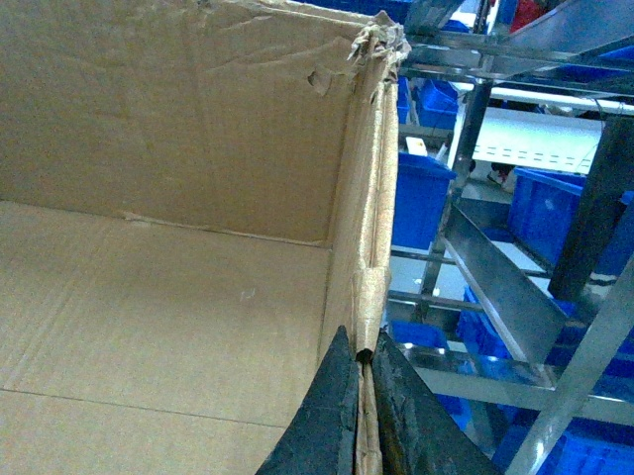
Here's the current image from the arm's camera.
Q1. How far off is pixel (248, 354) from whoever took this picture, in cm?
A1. 27.5 centimetres

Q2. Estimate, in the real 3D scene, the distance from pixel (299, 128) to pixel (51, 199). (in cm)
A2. 22.6 centimetres

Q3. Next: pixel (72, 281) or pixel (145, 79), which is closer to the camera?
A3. pixel (145, 79)

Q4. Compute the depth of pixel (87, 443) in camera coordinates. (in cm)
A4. 23.0 centimetres

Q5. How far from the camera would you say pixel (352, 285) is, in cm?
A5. 11.2 centimetres

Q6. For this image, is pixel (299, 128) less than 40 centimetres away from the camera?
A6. yes

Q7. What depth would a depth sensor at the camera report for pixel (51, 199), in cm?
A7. 32.5 centimetres

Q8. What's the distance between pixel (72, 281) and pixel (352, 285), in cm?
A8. 27.0 centimetres

